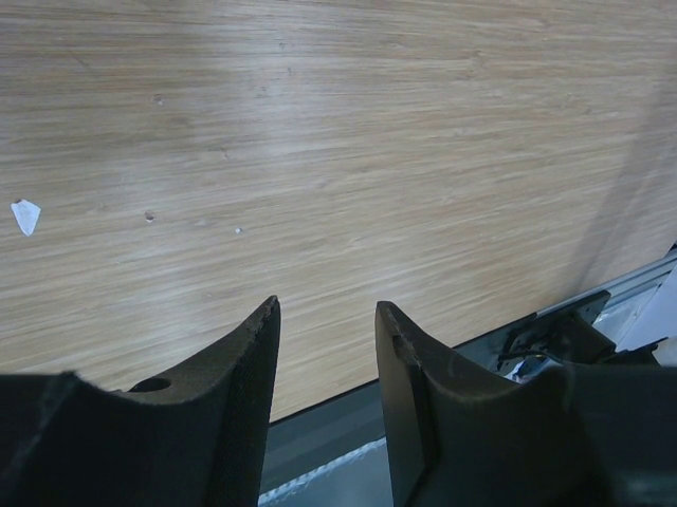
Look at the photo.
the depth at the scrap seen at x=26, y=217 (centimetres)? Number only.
16.7
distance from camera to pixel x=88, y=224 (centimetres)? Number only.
18.1
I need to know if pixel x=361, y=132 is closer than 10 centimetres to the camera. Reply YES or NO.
NO
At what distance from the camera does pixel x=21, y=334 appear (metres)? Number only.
0.194
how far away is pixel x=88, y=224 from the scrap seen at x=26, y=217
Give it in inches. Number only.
0.9
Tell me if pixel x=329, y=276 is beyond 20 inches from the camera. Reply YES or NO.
NO
